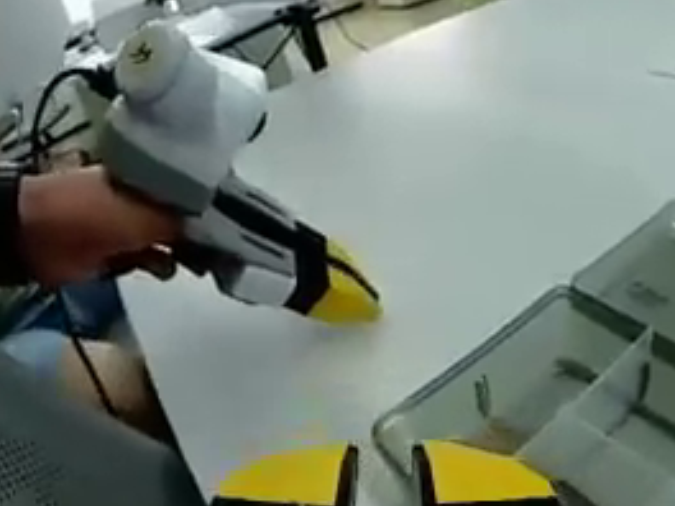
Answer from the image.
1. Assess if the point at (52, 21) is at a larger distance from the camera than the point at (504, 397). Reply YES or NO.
YES.
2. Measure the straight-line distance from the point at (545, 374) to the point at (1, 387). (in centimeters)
Approximately 26.6 cm.
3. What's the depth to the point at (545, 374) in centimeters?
Approximately 25.7 cm.
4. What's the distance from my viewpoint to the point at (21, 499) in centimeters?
Approximately 18.3 cm.
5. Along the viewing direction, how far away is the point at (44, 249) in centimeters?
Approximately 24.5 cm.
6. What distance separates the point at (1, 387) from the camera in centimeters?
Approximately 21.4 cm.
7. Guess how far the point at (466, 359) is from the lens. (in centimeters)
Approximately 23.0 cm.
